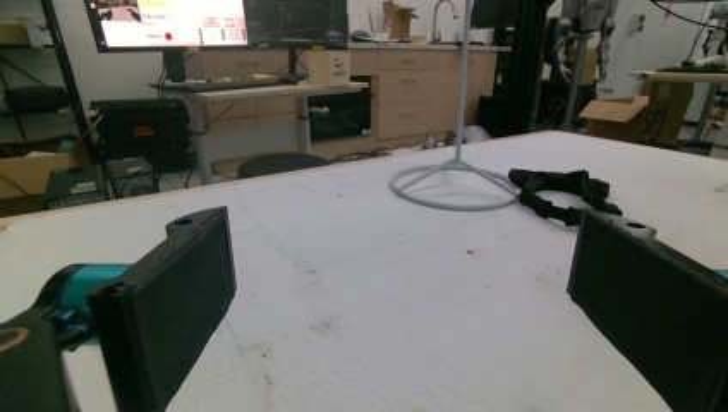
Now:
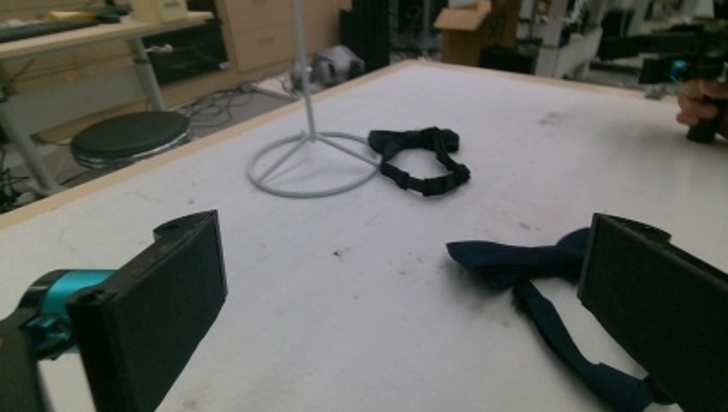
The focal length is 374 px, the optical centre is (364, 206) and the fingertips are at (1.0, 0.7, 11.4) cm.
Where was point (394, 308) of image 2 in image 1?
[527, 303]
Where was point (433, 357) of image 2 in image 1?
[570, 351]
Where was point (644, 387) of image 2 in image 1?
out of view
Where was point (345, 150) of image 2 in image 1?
[486, 177]
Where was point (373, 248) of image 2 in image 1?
[508, 254]
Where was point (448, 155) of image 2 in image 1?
[598, 197]
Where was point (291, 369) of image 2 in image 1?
[419, 324]
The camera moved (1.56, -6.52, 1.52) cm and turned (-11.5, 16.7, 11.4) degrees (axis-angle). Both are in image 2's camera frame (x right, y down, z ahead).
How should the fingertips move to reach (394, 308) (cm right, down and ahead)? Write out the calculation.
In image 1: (527, 303)
Lens distortion: small
With the camera's turn undone = (527, 303) rotated by (11.5, -16.7, -11.4) degrees = (414, 201)
Disparity in y = 201 − 308 = -107 px
Pixels from centre = 201 − 206 = -5 px
Depth = (focal length × move down − pixels from centre × move ahead) / disparity = (374 × (-6.52) − (-5) × 1.52) / (-107) = (-2438.48 − (-7.6)) / (-107) = -2430.88 / (-107) = 22.7 cm
Right of the camera = (x − centre x) × depth / focal length = (394 − 364) × 22.7 / 374 = 1.8 cm
Down from the camera = (y − centre y) × depth / focal length = (308 − 206) × 22.7 / 374 = 6.2 cm
Offset = (right, down, depth) − fingertips = (1.8, 6.2, 22.7) − (1.0, 0.7, 11.4) = (0.8, 5.5, 11.3) cm
Would the fingertips close on that exact spot? no
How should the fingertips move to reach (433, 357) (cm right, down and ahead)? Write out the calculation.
In image 1: (570, 351)
Lens distortion: small
With the camera's turn undone = (570, 351) rotated by (11.5, -16.7, -11.4) degrees = (453, 233)
Disparity in y = 233 − 357 = -124 px
Pixels from centre = 233 − 206 = 27 px
Depth = (focal length × move down − pixels from centre × move ahead) / disparity = (374 × (-6.52) − 27 × 1.52) / (-124) = (-2438.48 − 41.04) / (-124) = -2479.52 / (-124) = 20.0 cm
Right of the camera = (x − centre x) × depth / focal length = (433 − 364) × 20.0 / 374 = 3.7 cm
Down from the camera = (y − centre y) × depth / focal length = (357 − 206) × 20.0 / 374 = 8.1 cm
Offset = (right, down, depth) − fingertips = (3.7, 8.1, 20.0) − (1.0, 0.7, 11.4) = (2.7, 7.4, 8.6) cm
Would the fingertips close on that exact spot? no
